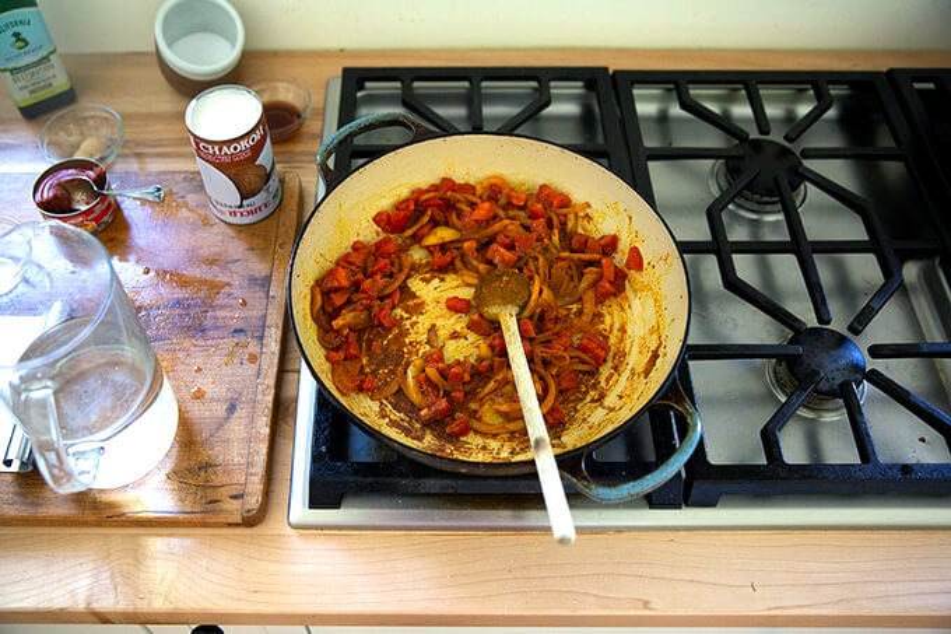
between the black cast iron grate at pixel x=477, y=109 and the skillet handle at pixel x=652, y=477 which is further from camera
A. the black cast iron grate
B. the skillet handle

A.

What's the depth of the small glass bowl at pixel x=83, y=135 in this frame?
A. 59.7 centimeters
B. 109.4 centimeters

B.

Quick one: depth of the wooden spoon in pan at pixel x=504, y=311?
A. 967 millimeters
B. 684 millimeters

A.

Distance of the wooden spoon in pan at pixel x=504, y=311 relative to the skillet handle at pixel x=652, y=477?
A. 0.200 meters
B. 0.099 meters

A.

